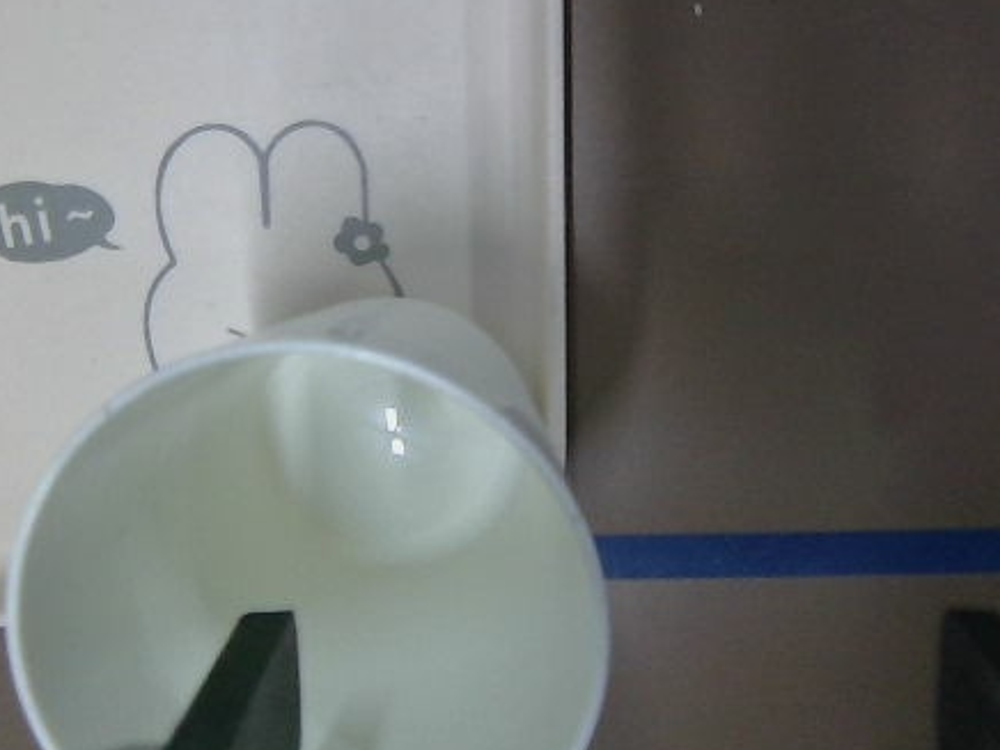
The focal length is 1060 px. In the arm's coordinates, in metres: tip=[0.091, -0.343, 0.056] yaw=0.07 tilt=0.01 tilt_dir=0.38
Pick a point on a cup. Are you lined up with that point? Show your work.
Cup: pixel (345, 466)
Going straight down, the gripper lands at: (604, 494)
Offset right in the picture ~ -0.054 m
Offset up in the picture ~ 0.008 m
Picture right, in the arm's axes = (cos(yaw), sin(yaw)) = (cos(0.07), sin(0.07)) = (0.998, 0.070)
Picture up, in the arm's axes = (-sin(yaw), cos(yaw)) = (-0.070, 0.998)
Move = offset right * picture right + offset up * picture up = -0.054 * (0.998, 0.070) + 0.008 * (-0.070, 0.998) = (-0.054, 0.004) m
Goal = tip + move = (0.091, -0.343) + (-0.054, 0.004) = (0.037, -0.339) m
Length of the move = sqrt((-0.054)**2 + 0.004**2) = 0.054 m
Lined up (within 0.02 m)? 0.054 >= 0.02, so no
